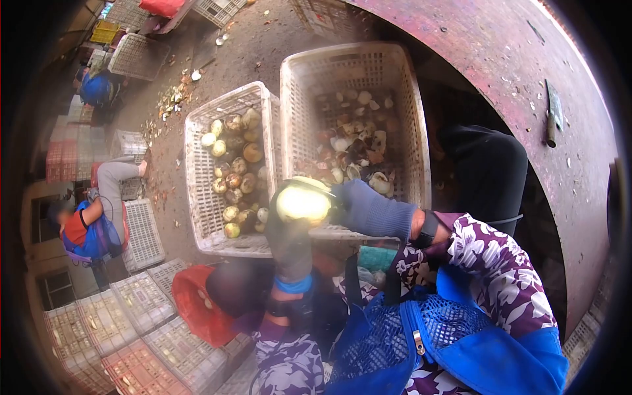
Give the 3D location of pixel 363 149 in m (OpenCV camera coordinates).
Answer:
(0.168, -0.201, 0.665)

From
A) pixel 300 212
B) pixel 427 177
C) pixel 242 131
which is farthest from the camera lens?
pixel 242 131

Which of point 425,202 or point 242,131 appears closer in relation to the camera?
point 425,202

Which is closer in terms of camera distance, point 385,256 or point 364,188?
point 364,188

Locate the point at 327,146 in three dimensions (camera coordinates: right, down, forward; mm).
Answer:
(46, -218, 696)

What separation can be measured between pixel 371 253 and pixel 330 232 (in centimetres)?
11.1

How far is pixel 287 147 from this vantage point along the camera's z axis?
50.2 cm

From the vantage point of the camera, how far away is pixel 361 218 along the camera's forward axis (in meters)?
0.27

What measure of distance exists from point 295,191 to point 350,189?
75 millimetres

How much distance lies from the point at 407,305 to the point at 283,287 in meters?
0.19

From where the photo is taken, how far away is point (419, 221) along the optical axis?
0.26 m

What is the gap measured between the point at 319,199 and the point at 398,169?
50.2 centimetres

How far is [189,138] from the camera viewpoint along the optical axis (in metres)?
0.60

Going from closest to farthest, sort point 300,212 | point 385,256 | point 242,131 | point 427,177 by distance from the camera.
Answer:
point 300,212, point 427,177, point 385,256, point 242,131

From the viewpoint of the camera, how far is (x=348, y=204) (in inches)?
11.00

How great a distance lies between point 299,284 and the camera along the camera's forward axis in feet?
1.01

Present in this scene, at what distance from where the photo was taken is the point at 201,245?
2.134 feet

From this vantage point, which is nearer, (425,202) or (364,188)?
(364,188)

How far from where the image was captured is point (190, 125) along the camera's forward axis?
1.958 ft

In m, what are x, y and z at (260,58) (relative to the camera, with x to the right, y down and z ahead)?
(-0.264, -0.724, 0.761)

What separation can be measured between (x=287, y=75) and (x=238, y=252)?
543mm

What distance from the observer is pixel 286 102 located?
0.48 meters

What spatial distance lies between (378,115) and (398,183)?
0.26m
